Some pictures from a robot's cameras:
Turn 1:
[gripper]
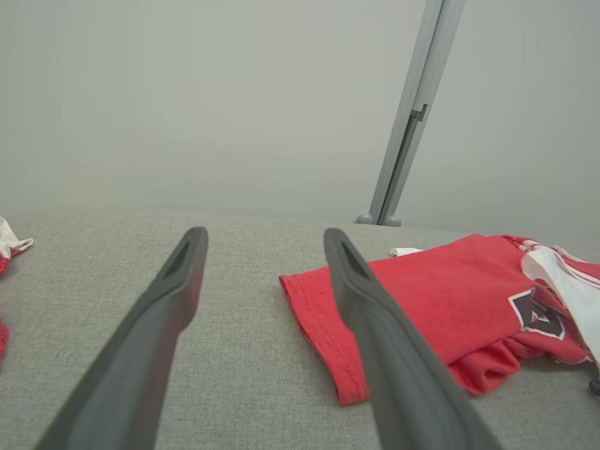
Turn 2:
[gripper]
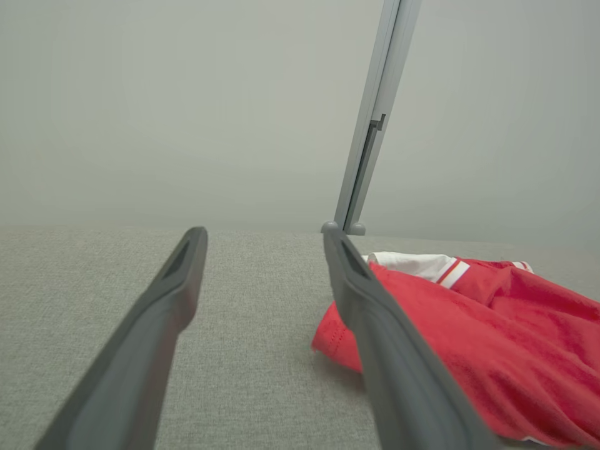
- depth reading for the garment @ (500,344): 21.5 cm
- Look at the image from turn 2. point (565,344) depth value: 26.8 cm
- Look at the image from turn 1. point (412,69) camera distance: 60.2 cm
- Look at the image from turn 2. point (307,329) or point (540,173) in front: point (307,329)
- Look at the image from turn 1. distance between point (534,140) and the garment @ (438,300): 64.5 cm
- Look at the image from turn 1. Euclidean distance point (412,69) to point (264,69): 28.9 cm
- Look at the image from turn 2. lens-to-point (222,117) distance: 59.8 cm
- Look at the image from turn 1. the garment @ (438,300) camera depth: 24.0 cm
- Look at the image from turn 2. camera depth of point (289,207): 71.8 cm
